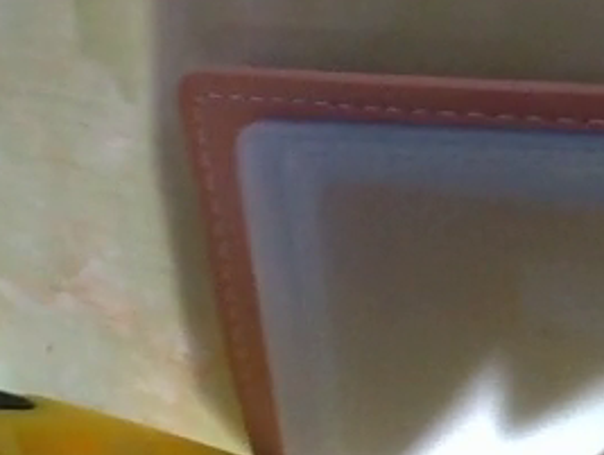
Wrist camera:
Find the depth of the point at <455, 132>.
I'd say 8.8 cm.
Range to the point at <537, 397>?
The depth is 9.2 cm.
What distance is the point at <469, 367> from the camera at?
Close to 9.6 cm.
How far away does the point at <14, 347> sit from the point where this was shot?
Maybe 16.3 cm.
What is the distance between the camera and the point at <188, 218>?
The point at <188, 218> sits about 12.2 cm away.
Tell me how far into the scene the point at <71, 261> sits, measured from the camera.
I'd say 14.3 cm.
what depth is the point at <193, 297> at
It's roughly 12.7 cm from the lens.
